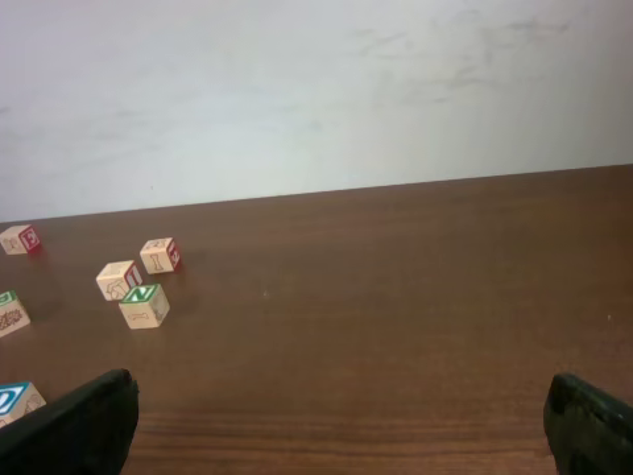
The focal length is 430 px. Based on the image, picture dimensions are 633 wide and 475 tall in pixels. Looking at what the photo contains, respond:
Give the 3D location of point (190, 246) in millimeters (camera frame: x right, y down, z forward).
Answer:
(-158, 11, 550)

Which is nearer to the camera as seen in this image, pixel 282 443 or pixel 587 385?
pixel 587 385

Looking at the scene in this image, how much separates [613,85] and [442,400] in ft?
1.578

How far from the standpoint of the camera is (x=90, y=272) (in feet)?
1.741

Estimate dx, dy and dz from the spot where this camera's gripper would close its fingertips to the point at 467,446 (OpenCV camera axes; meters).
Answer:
(0.088, 0.094, 0.163)

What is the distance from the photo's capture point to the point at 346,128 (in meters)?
0.588

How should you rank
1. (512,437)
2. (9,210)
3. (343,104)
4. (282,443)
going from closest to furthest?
(512,437) < (282,443) < (343,104) < (9,210)

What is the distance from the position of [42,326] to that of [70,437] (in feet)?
1.450

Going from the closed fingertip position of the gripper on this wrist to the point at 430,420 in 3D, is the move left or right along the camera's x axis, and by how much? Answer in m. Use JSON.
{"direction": "right", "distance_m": 0.071}

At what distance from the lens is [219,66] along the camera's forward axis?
0.567m

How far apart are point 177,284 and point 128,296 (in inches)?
2.70

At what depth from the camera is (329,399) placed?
1.008ft

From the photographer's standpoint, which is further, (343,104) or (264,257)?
(343,104)

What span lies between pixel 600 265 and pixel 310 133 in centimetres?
38.7

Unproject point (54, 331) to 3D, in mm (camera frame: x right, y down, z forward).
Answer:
(-258, 93, 435)

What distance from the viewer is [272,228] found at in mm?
555

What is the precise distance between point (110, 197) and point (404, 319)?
0.526 m

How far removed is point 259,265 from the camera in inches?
18.96

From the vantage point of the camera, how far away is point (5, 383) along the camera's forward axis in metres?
0.380

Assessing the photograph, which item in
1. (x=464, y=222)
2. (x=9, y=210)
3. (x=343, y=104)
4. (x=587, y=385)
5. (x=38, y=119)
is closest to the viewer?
(x=587, y=385)

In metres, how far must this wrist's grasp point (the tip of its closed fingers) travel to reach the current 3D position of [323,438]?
0.210

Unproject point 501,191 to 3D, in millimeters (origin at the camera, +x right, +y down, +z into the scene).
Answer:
(245, -60, 550)

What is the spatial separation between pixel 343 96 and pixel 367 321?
1.066ft

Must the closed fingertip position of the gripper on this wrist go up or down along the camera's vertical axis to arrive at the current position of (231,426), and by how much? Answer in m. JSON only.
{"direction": "down", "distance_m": 0.097}

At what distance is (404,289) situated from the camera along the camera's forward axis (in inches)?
15.89

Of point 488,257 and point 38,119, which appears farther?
point 38,119

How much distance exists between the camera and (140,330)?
0.414 metres
